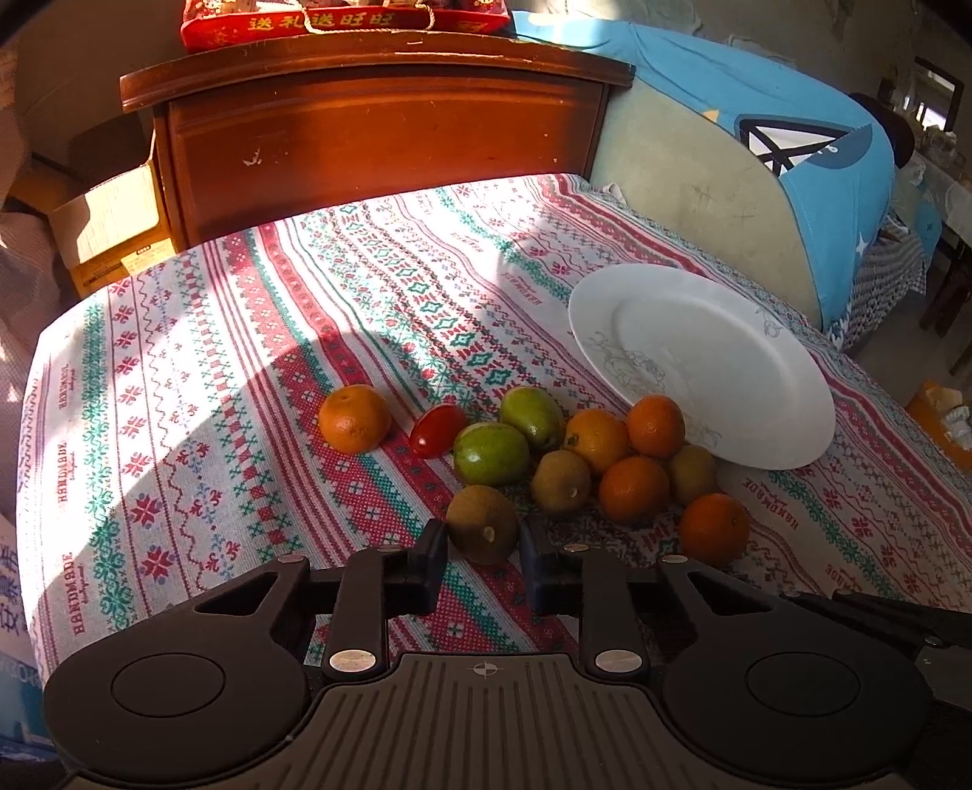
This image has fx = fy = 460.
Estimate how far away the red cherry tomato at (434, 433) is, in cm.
20.8
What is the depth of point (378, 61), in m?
0.254
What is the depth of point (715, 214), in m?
0.384
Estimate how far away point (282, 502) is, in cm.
17.6
